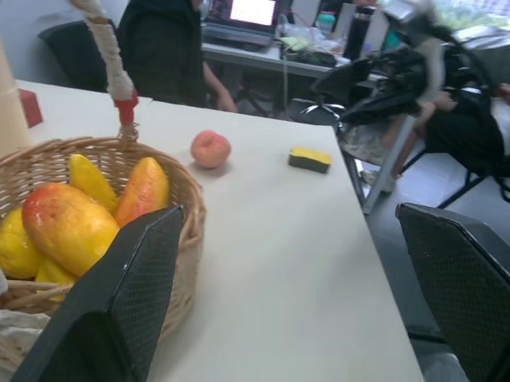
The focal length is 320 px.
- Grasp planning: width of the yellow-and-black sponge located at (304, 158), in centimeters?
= 3.3
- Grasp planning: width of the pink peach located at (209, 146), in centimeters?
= 5.8
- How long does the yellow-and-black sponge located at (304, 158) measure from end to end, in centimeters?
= 6.9
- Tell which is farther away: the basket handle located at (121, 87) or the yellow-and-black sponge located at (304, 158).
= yellow-and-black sponge
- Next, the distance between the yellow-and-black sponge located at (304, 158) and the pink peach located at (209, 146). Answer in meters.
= 0.159
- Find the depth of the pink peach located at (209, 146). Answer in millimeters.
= 486
